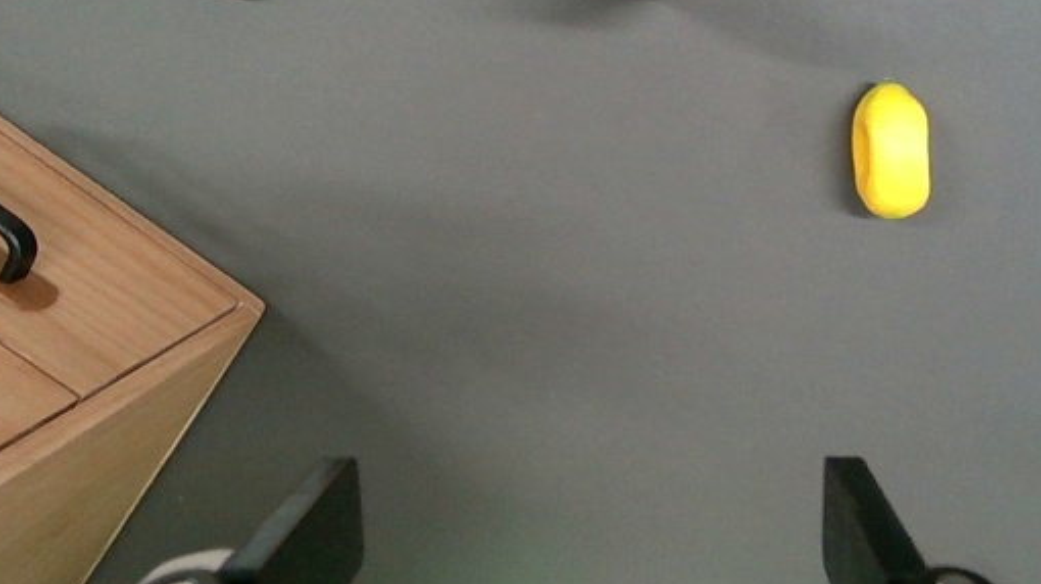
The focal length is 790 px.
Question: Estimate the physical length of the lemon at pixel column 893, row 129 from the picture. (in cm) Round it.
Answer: 8 centimetres

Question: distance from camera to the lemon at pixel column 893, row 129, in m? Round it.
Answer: 0.47 metres

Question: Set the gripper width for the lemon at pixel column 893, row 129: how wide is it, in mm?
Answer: 43 millimetres

